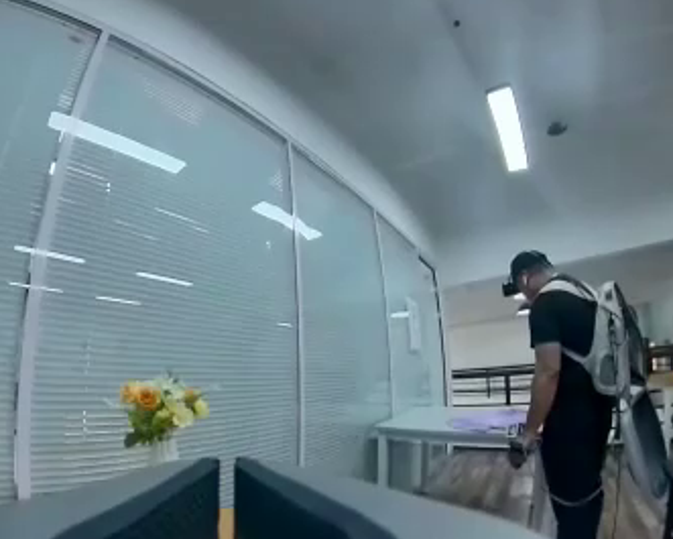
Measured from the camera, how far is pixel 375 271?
230.1cm

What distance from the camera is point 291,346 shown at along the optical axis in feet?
4.290

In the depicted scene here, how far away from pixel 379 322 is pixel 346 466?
38.41 inches

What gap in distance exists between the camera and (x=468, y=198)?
13.861 feet

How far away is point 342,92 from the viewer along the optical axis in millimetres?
2801

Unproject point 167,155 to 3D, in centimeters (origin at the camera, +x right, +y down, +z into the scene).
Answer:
(-58.1, -43.7, 98.1)

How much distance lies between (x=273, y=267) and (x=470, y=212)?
357.2cm

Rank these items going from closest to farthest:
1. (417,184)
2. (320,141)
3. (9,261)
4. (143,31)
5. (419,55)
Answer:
(9,261), (143,31), (320,141), (419,55), (417,184)

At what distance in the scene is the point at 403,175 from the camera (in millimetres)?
3702

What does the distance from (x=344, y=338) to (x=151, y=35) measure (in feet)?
5.844

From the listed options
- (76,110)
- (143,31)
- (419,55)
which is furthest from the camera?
(419,55)

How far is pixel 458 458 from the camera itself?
122.00 inches

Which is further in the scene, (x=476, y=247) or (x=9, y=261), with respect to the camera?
(x=476, y=247)

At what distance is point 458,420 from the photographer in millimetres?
1866

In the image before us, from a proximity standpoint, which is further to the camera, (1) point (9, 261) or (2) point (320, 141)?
(2) point (320, 141)

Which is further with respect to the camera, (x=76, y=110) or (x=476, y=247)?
(x=476, y=247)

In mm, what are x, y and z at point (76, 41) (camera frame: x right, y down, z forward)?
(-851, -902, 739)

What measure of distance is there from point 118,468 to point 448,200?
4532 mm

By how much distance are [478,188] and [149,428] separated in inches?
179.07

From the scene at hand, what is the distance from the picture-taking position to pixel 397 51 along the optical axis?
2528mm

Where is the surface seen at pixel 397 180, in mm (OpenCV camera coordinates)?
(673, -953, 3443)

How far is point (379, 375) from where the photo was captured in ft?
6.585

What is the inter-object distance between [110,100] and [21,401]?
101.0cm
